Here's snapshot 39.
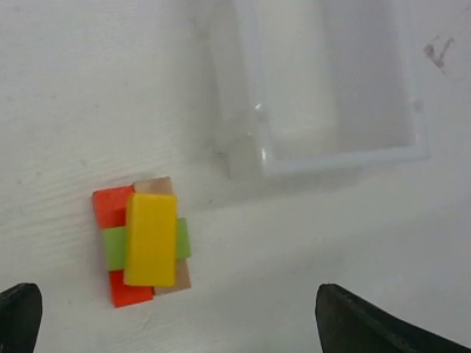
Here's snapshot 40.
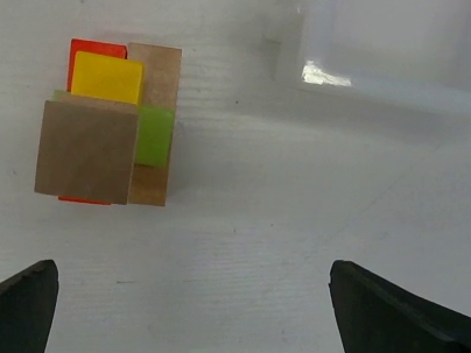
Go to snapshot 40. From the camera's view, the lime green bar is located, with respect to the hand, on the left.
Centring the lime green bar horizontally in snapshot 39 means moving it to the right.
